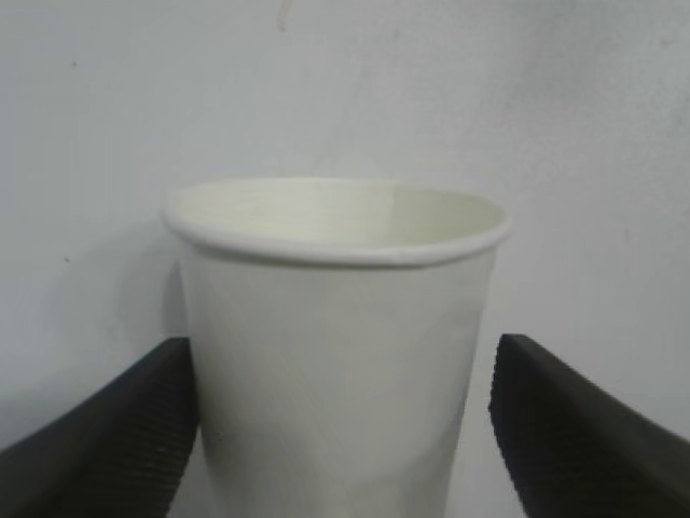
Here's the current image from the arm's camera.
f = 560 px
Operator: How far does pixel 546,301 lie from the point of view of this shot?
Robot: about 18.7 centimetres
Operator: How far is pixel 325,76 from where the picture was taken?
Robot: about 17.7 centimetres
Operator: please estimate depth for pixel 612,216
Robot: about 18.3 centimetres
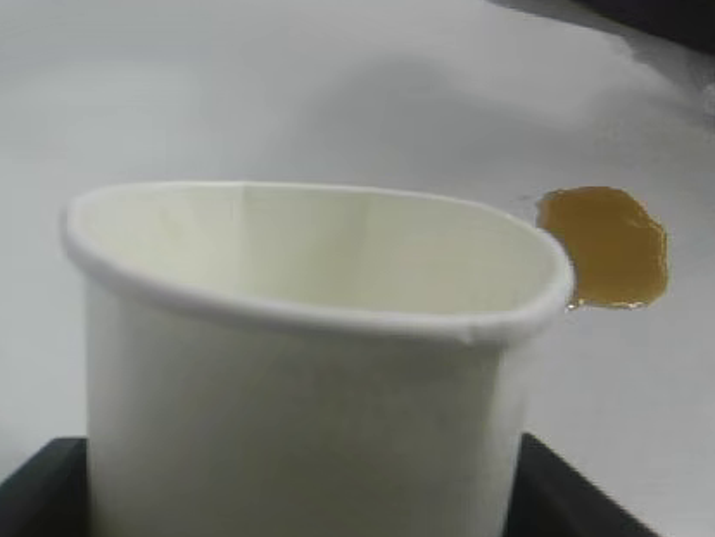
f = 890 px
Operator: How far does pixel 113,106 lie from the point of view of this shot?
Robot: about 27.4 centimetres
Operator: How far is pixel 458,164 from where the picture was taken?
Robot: about 27.5 centimetres
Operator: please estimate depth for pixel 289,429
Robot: about 8.4 centimetres
